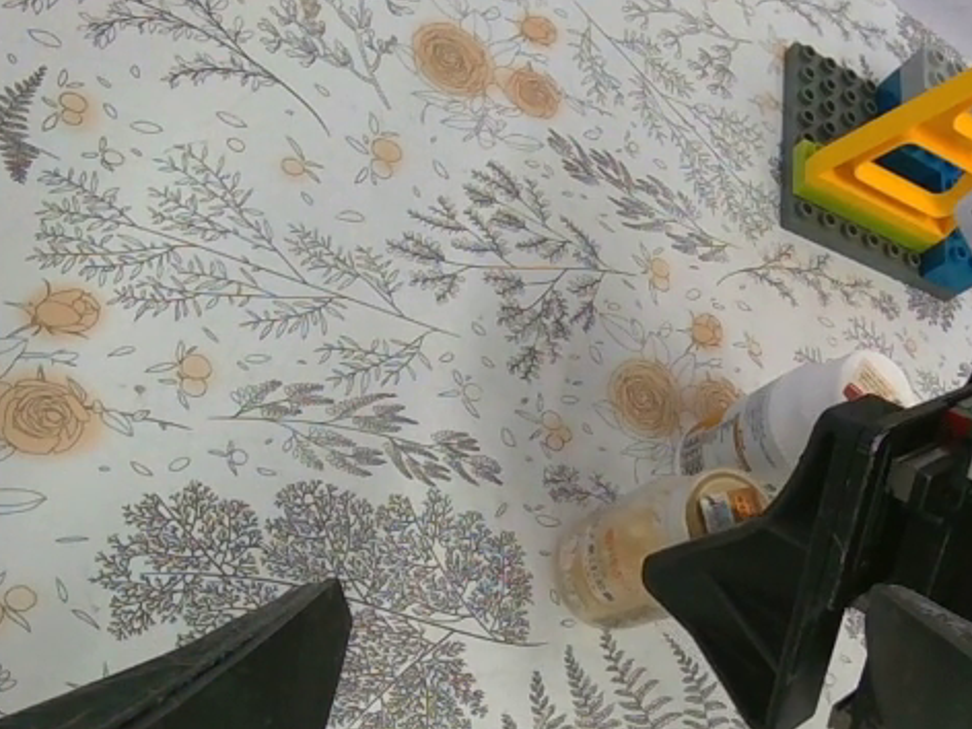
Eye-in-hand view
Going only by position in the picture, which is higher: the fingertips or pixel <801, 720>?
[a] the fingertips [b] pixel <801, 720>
a
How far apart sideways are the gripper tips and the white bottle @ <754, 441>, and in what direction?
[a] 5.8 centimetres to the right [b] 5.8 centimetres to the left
a
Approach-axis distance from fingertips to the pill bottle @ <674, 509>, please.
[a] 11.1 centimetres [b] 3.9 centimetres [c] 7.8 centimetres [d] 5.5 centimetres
a
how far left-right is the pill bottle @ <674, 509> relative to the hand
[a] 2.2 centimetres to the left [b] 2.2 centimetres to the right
b
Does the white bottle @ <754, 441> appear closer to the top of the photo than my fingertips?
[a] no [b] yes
b
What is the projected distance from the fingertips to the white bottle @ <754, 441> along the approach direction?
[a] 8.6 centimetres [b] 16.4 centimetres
b
